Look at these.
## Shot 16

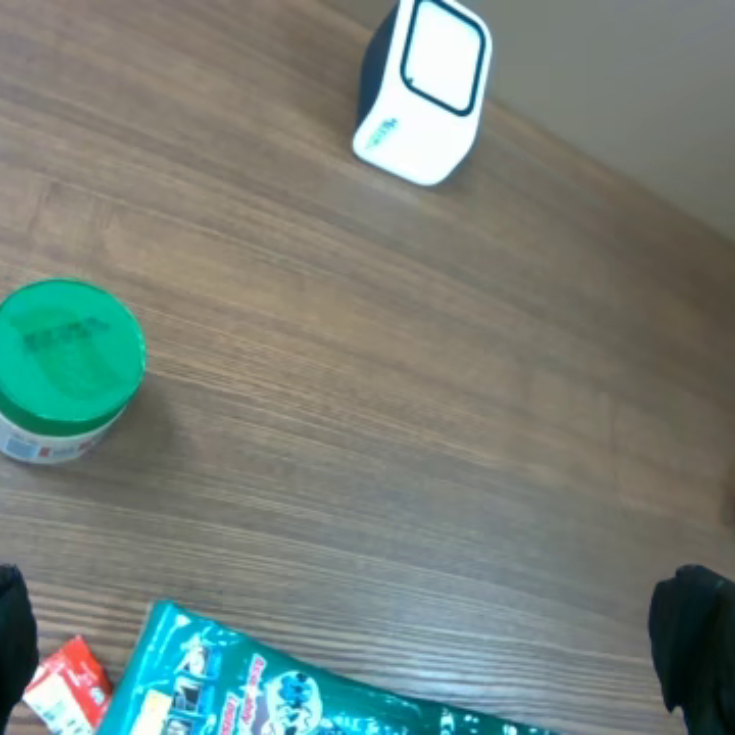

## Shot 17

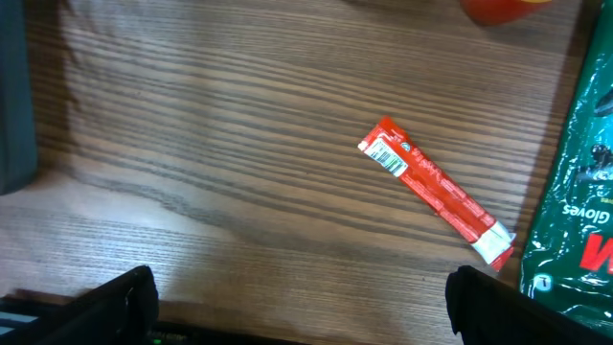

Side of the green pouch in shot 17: right.
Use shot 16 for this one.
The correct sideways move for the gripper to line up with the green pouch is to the left.
